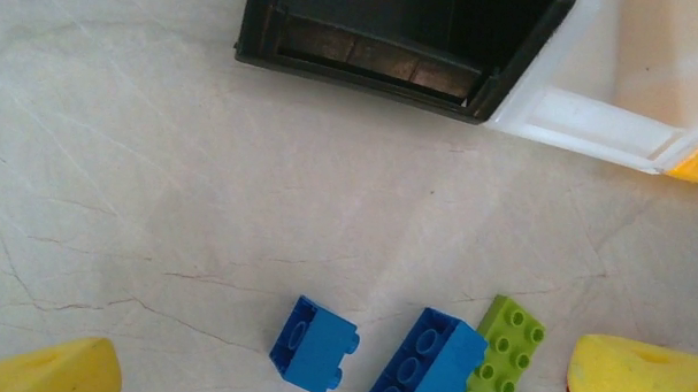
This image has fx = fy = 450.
Prompt: With depth held fixed, what translation aligns the gripper with the blue brick @ (x=422, y=382)? Round it. Don't use digits.
Response: four centimetres right, nine centimetres down

Prompt: The green brick @ (x=509, y=355): left or right of the hand?
Response: right

Prompt: State the distance between the gripper fingertips and the black bin @ (x=358, y=57). Round it. Don't use digits.
Response: thirteen centimetres

